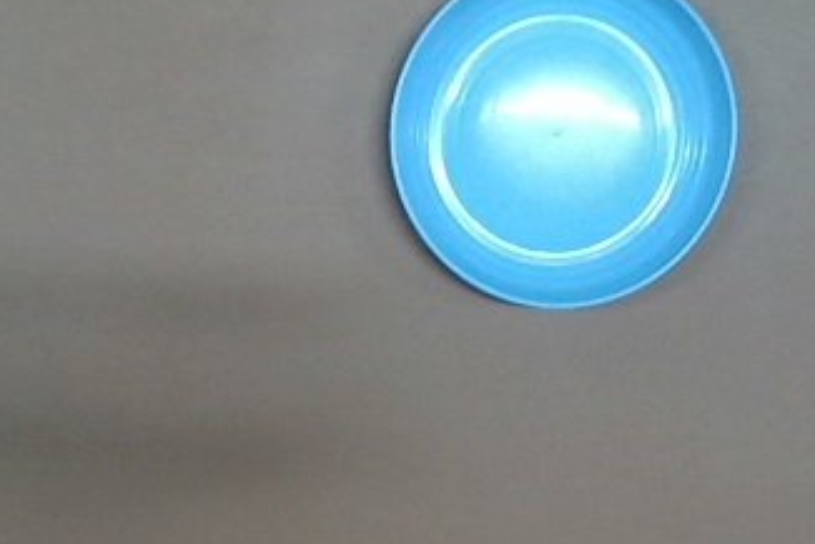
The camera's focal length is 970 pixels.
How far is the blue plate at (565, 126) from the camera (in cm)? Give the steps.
Real span: about 19.6 cm
Edges: (392, 131), (736, 131)
Span in pixels = 736 - 392 = 344 px
Depth = focal length * real span / span in pixels = 970 * 19.6 / 344 = 55.3 cm
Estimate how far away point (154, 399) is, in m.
0.605
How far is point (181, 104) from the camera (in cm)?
57.1
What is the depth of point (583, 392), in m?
0.603
